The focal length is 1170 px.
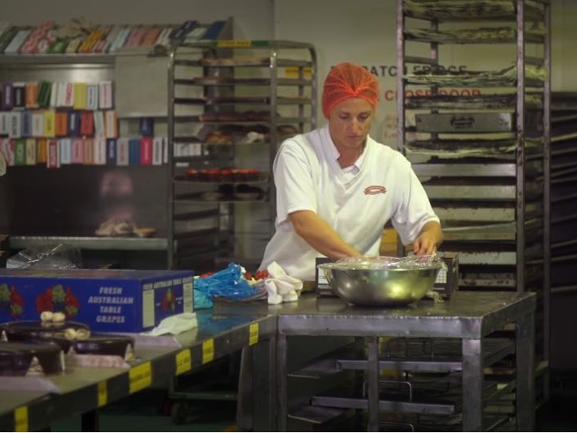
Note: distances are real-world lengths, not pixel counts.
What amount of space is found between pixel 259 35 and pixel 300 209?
12.6 feet

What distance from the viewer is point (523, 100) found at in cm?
629

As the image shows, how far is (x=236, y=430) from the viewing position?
413 cm

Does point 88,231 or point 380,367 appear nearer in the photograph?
point 380,367

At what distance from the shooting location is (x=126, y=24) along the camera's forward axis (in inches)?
323

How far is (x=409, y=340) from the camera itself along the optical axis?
4.44 meters

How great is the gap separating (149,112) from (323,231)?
146 inches

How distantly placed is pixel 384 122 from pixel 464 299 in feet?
12.3

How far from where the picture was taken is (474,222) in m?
6.60

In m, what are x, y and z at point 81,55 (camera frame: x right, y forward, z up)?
(-1.40, 7.90, 1.09)

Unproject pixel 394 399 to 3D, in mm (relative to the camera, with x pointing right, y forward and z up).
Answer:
(356, 3917, -614)

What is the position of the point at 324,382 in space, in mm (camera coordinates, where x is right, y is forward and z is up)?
(129, 4132, -588)

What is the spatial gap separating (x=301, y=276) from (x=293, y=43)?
9.88 ft

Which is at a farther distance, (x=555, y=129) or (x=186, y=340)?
(x=555, y=129)

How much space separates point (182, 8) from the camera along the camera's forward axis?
8209mm

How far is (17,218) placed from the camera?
865 cm

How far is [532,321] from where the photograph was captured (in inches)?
167

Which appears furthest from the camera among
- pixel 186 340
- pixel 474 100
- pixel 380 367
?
pixel 474 100

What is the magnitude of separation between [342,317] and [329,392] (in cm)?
47

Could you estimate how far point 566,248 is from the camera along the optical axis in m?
7.45

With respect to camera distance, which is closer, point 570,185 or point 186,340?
point 186,340

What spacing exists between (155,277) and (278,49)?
15.4ft

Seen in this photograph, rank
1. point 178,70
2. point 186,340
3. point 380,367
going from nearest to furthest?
1. point 186,340
2. point 380,367
3. point 178,70
